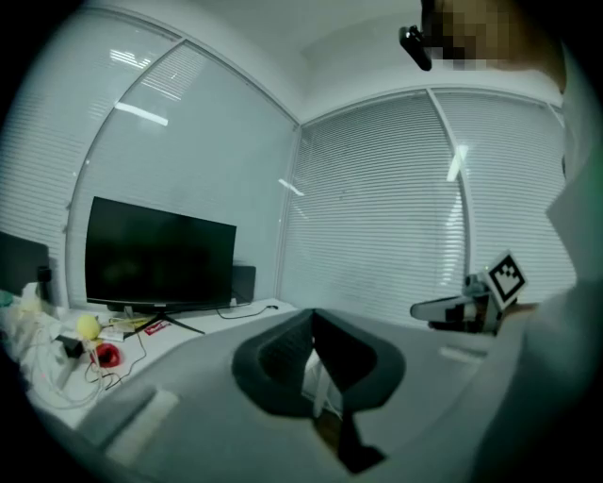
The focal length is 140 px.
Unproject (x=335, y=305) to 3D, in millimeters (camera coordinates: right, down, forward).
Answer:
(173, 362, 749)

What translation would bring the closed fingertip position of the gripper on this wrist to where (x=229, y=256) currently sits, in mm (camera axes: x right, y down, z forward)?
(-357, 18, 500)

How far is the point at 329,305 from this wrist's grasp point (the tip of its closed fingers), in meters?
0.744

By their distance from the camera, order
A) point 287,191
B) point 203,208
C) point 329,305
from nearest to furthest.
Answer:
point 203,208 → point 329,305 → point 287,191

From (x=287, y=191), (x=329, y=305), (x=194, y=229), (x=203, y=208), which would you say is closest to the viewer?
(x=194, y=229)

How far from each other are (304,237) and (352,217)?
0.335 m

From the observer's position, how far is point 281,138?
3.280ft

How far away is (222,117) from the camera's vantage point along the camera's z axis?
2.029 feet

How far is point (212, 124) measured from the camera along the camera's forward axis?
0.585 metres

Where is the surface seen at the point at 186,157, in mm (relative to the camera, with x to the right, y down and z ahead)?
(-589, -415, 522)

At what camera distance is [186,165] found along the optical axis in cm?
53.1

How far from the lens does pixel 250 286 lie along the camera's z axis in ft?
2.801

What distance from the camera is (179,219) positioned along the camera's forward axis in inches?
17.37

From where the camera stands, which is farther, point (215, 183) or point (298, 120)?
point (298, 120)

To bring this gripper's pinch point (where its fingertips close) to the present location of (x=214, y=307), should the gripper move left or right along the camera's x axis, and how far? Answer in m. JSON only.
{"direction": "left", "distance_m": 0.492}

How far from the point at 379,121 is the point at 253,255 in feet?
4.057

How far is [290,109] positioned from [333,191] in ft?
3.031

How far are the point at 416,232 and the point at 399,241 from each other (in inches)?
3.76

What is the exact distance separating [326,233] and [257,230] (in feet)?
1.483

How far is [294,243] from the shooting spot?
980 mm

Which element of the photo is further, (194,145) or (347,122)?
(347,122)

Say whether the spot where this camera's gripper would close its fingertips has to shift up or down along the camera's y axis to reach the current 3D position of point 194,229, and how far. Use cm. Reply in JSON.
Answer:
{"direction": "up", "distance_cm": 9.8}

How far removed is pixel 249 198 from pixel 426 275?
106.0 centimetres

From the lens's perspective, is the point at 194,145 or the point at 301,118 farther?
the point at 301,118

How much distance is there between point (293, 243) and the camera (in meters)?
0.985

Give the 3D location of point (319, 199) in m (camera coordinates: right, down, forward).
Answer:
(0.098, -0.271, 0.911)

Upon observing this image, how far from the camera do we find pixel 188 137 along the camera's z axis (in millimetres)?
506
